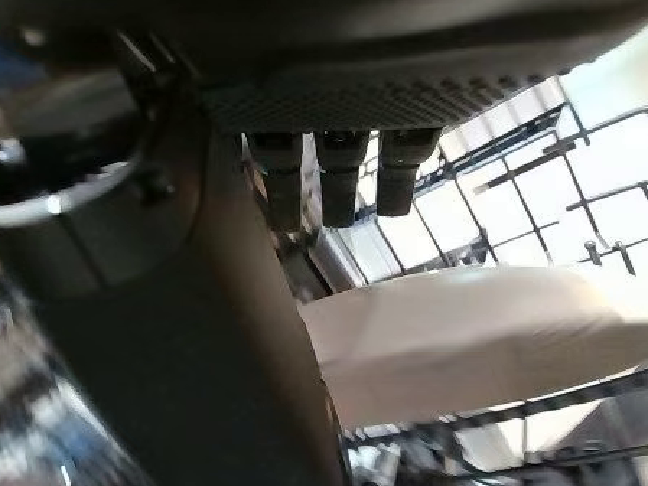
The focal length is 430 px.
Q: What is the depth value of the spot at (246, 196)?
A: From where the picture was taken, the spot at (246, 196) is about 0.064 metres away.
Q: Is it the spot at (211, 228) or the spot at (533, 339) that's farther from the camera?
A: Of the pair the spot at (211, 228) and the spot at (533, 339), the one farther out is the spot at (533, 339).
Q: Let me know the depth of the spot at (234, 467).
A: Seen from the camera, the spot at (234, 467) lies at a depth of 0.069 metres.
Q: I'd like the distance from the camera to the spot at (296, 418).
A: The spot at (296, 418) sits 0.071 metres from the camera.
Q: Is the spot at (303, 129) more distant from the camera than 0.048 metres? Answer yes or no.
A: yes
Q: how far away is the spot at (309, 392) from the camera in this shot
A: From the viewpoint of this photo, the spot at (309, 392) is 0.073 metres away.
